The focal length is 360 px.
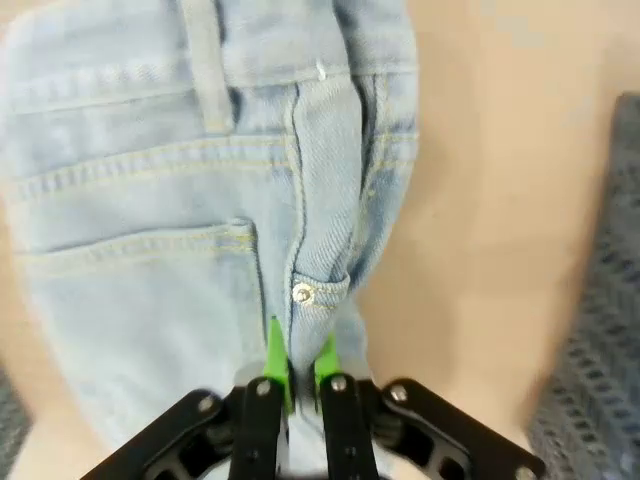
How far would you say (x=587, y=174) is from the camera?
0.167 metres

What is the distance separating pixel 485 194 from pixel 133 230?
0.181 metres

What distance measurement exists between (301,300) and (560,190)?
0.518 ft

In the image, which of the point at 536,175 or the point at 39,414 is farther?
the point at 39,414

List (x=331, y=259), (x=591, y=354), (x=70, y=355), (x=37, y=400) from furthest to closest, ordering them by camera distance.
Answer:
(x=37, y=400), (x=70, y=355), (x=591, y=354), (x=331, y=259)

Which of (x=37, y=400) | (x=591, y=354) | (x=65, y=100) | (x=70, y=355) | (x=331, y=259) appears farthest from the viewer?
(x=37, y=400)

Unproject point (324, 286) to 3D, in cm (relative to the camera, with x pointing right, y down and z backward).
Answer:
(0.2, 1.2, -11.8)

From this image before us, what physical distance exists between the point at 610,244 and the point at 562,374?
4.10 inches

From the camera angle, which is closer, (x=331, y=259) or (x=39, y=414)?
(x=331, y=259)

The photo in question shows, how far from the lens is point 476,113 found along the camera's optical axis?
0.510ft

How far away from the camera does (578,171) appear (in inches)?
6.55

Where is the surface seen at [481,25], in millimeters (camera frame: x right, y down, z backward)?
(76, -105, -137)

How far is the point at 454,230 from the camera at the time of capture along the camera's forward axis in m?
0.180

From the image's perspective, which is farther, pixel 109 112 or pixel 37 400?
pixel 37 400

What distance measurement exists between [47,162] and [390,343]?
22.3 centimetres

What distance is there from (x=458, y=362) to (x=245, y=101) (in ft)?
0.644

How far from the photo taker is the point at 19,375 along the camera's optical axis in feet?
0.746

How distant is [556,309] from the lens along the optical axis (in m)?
0.204

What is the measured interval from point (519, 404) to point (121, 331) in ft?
0.950

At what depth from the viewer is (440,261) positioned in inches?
7.37

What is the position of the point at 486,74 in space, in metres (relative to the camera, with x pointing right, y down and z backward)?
(0.079, -0.082, -0.147)

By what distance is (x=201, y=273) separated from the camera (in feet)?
0.581

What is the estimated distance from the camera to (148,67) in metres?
0.140
